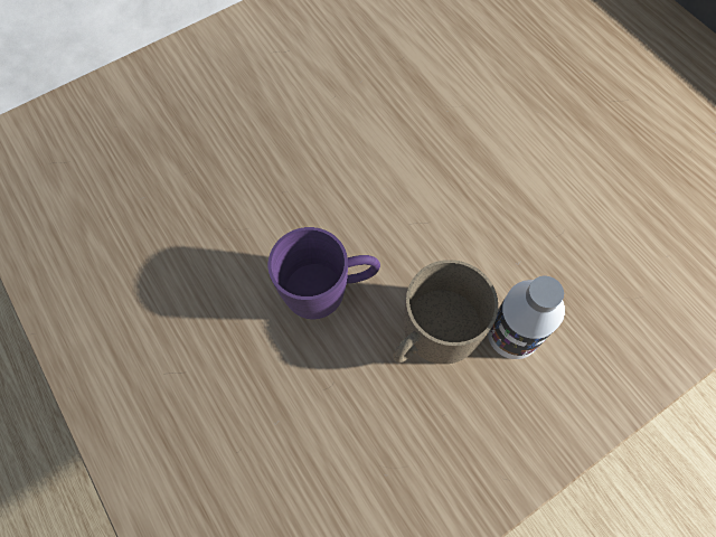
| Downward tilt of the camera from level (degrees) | 66° |
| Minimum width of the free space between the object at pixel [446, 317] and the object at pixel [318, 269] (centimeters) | 4.1 centimetres |
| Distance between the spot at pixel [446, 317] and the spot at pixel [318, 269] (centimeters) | 15.1 centimetres |
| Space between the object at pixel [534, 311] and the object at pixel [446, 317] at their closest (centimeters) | 0.5 centimetres |
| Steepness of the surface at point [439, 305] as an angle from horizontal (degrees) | 0° |
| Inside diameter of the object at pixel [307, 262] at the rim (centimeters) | 7.2 centimetres |
